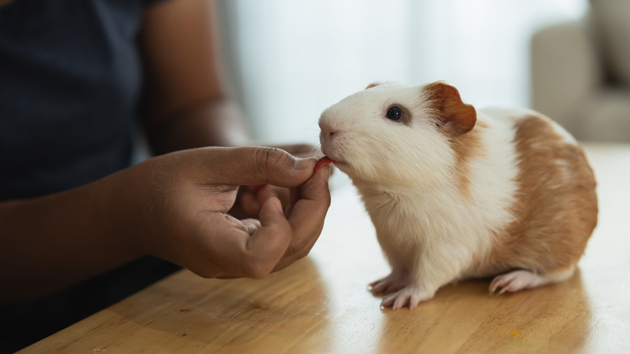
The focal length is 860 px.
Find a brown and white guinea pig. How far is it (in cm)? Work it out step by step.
Position in the image: (462, 188)
Endpoints: (319, 125), (585, 244)
Size in the image = sqrt((585 - 319)^2 + (244 - 125)^2) = 291 px
True size: about 19.0 cm
Distance from the camera = focal length * true size / size in the image = 860 * 19.0 / 291 = 56.2 cm
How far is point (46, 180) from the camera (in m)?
0.763
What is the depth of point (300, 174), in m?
0.520
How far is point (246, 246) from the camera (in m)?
0.489
